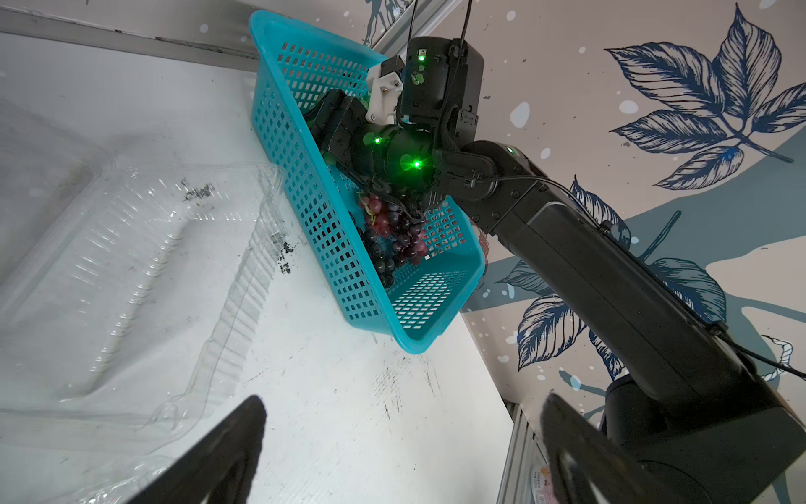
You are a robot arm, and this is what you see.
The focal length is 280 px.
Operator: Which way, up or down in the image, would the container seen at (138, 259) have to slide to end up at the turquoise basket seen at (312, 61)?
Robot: up
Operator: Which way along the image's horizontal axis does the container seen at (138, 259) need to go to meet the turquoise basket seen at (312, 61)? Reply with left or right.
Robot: right
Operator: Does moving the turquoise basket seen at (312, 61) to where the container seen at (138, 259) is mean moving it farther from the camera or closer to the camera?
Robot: closer
